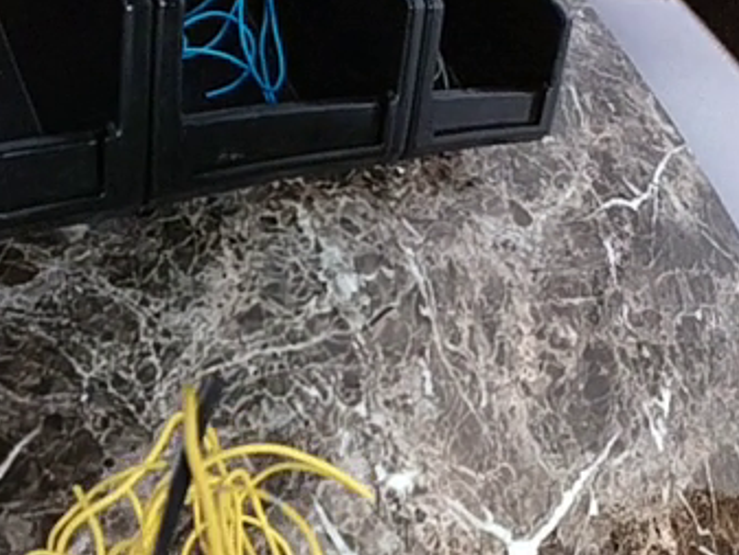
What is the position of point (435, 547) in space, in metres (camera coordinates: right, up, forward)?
(0.027, -0.100, 0.270)

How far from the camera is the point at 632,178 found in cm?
49.7

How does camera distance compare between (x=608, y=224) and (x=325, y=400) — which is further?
(x=608, y=224)

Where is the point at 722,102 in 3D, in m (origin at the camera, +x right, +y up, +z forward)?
(0.327, 0.159, 0.630)

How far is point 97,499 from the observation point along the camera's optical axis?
205mm

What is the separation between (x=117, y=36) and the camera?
0.646 feet

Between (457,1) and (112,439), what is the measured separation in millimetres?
300

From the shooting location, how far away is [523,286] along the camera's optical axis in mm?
369

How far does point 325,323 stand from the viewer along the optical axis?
0.285 meters

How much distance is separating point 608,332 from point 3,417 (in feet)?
1.014

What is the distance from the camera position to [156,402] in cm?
23.1

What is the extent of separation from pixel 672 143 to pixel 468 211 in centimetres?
29.6

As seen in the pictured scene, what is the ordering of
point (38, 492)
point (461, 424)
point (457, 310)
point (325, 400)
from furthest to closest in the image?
point (457, 310) > point (461, 424) > point (325, 400) > point (38, 492)

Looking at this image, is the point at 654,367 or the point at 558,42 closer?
the point at 558,42

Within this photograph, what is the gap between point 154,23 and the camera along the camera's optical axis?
20.1 cm

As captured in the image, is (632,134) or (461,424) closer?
(461,424)

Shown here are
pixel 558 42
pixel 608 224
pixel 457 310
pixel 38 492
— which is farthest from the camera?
pixel 608 224

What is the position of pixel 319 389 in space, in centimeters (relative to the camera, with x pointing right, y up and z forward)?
(-1.8, -4.0, 27.0)

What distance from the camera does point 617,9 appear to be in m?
0.667

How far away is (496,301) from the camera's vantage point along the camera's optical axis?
351 millimetres

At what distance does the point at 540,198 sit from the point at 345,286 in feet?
0.536

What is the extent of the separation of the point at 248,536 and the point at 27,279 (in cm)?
10.9

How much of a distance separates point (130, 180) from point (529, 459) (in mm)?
205
